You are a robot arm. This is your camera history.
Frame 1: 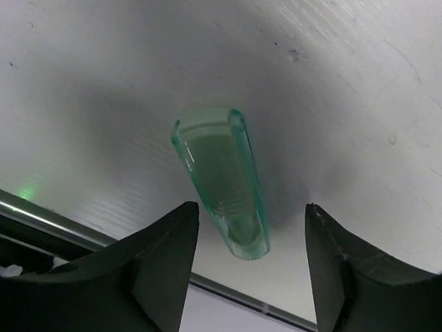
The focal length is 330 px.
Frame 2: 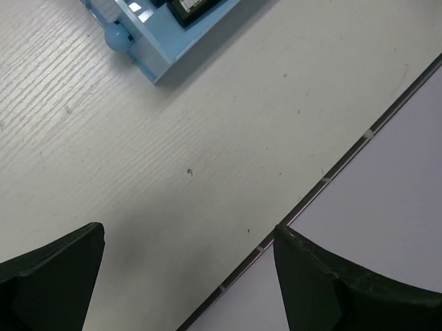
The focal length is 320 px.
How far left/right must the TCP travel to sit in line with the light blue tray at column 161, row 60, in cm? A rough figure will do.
Left 2 cm
